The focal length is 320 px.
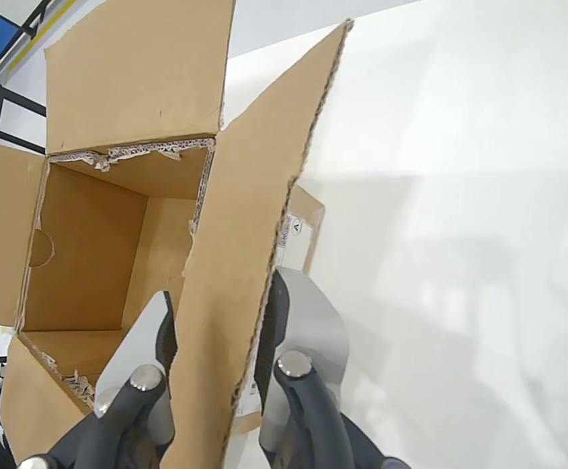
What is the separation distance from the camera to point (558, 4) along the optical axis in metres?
0.267

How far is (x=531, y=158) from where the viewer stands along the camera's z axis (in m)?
0.257

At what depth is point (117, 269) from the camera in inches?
18.25

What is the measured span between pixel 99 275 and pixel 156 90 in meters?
0.321

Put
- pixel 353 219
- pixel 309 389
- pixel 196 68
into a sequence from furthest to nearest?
1. pixel 353 219
2. pixel 196 68
3. pixel 309 389

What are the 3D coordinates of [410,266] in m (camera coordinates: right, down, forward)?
(0.103, 0.027, 0.284)

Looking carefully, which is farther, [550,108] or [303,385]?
[550,108]

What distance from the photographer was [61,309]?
406 millimetres

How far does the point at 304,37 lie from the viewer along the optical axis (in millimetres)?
400

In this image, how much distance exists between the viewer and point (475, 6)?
0.301 m

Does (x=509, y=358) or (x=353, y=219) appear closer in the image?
(x=509, y=358)

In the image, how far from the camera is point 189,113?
214mm

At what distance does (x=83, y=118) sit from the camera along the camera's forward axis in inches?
11.97

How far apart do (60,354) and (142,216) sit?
0.228 m

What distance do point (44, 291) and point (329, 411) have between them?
0.457 meters

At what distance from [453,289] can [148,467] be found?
254 millimetres

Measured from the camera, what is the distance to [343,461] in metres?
0.063

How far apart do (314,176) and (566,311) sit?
0.227 meters

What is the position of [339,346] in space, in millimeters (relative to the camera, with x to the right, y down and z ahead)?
(16, 32, 94)

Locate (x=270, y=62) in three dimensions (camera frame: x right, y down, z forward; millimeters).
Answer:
(-17, -209, 419)

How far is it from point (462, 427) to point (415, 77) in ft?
0.949

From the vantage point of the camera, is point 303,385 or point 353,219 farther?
point 353,219

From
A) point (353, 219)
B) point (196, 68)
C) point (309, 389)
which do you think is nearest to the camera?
point (309, 389)
